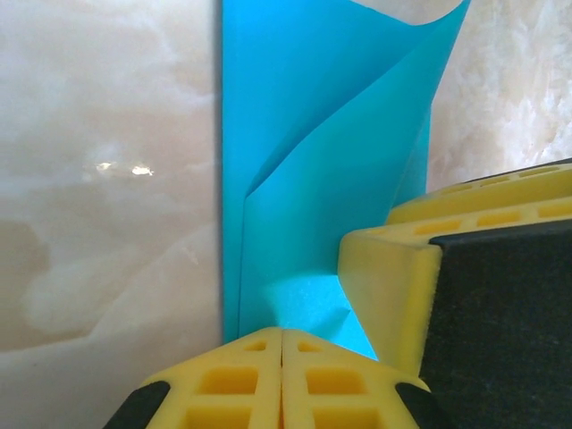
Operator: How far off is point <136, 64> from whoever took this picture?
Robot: 2.7 inches
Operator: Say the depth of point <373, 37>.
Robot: 4.1 inches
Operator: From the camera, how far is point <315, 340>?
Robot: 3.2 inches
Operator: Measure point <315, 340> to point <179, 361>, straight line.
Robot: 1.3 inches
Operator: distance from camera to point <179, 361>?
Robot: 3.2 inches
